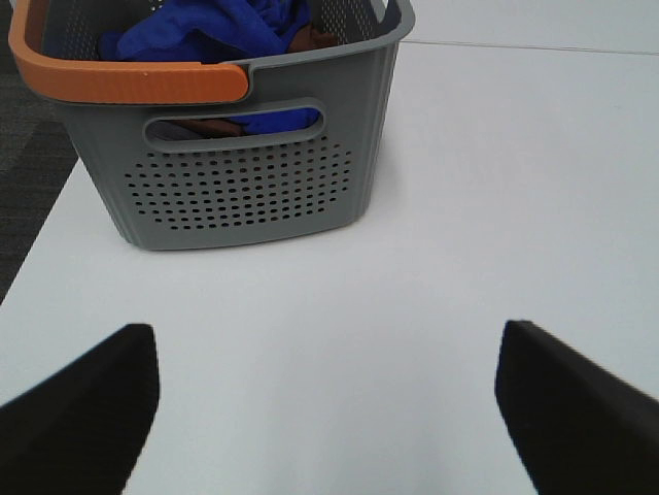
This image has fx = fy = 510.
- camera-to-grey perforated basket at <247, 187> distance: 393 mm
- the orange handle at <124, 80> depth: 298 mm
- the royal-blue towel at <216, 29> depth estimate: 511 mm
